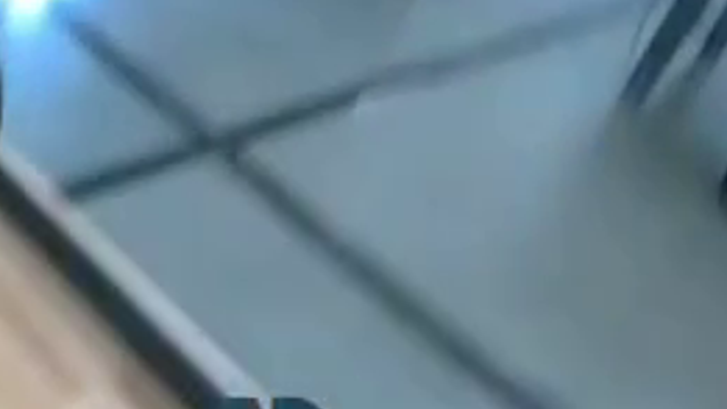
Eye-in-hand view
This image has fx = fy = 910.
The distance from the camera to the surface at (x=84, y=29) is 2.4 m.
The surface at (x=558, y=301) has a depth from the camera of 2.1 m.
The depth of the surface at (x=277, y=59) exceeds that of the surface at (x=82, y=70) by 0.3 m.
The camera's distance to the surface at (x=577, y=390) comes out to 1.9 m.
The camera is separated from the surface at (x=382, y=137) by 2.4 m.
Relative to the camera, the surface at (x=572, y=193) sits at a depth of 2.5 m.
